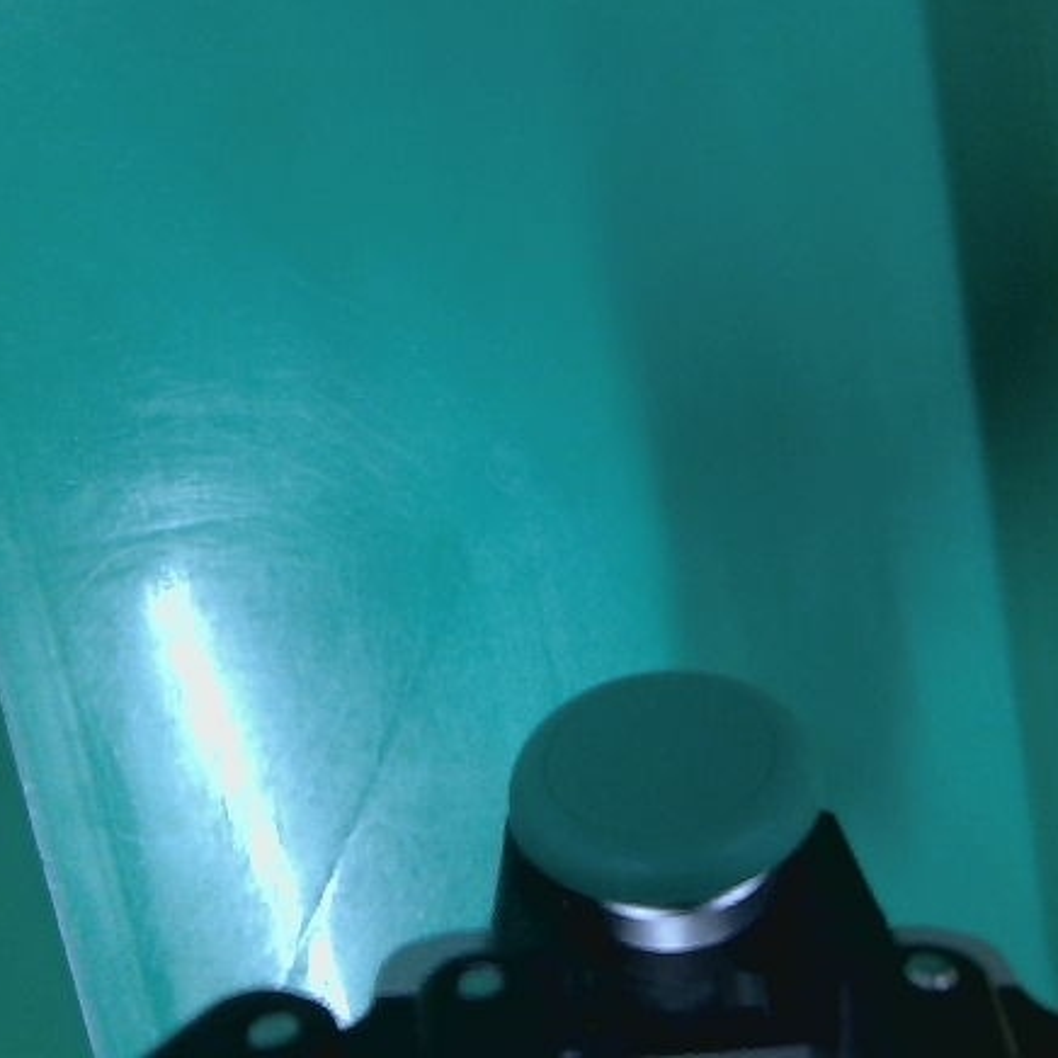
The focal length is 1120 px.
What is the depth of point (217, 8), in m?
0.195
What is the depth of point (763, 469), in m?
0.206
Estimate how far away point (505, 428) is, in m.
0.205
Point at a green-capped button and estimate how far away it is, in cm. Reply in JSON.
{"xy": [666, 789], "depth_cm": 14.5}
